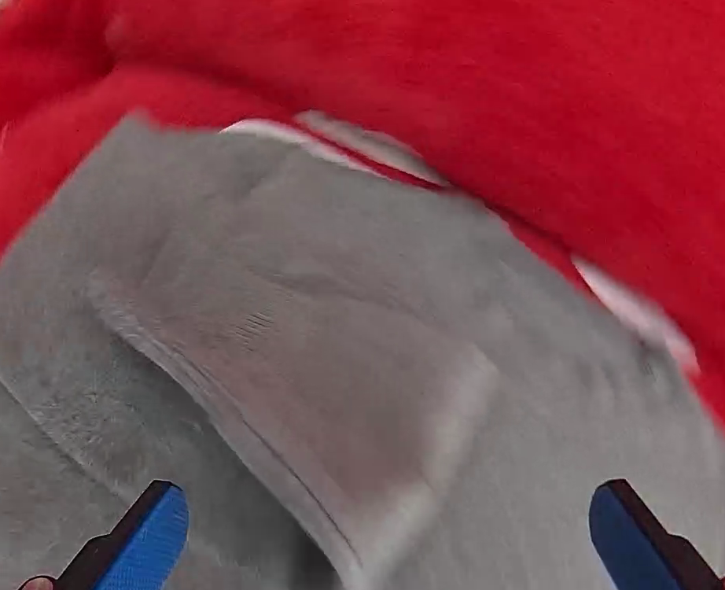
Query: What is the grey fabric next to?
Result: Red fabric
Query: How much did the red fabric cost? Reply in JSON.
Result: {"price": null, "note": "can't tell from the photo"}
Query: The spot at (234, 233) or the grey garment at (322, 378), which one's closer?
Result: The grey garment at (322, 378).
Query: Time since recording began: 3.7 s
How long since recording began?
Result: 3.7 s
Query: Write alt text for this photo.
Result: A close-up view of soft grey and red fabric, with two blue-and-black gripper fingers at the bottom edge.
